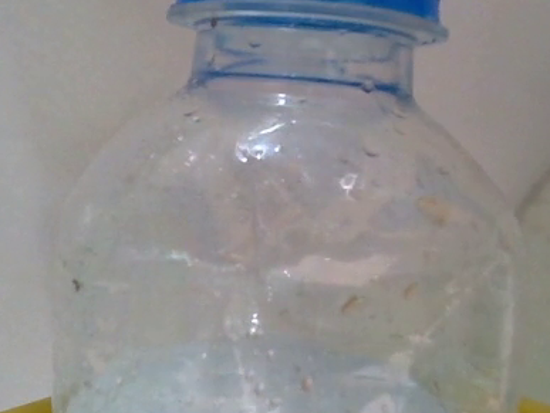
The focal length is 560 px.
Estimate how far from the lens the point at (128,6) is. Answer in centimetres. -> From the viewpoint of this photo, the point at (128,6) is 19 cm away.
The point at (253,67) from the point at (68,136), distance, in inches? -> The point at (253,67) and the point at (68,136) are 5 in apart.
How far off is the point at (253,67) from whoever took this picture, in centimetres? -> The point at (253,67) lies at roughly 7 cm from the camera.
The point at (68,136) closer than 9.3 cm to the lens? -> no
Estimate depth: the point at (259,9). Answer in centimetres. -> Looking through the camera, the point at (259,9) is about 7 cm away.
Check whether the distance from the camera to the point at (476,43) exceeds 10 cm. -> yes
